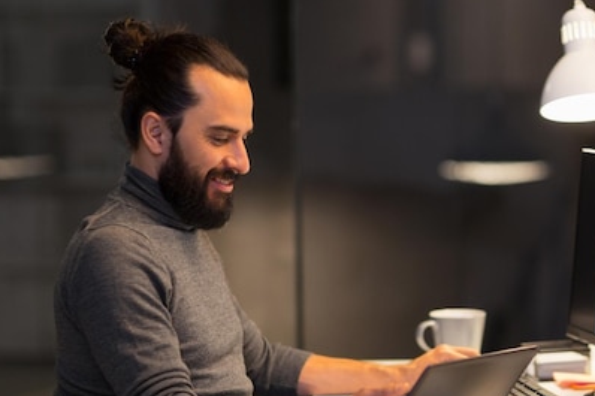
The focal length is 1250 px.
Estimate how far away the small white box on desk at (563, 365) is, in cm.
240.4
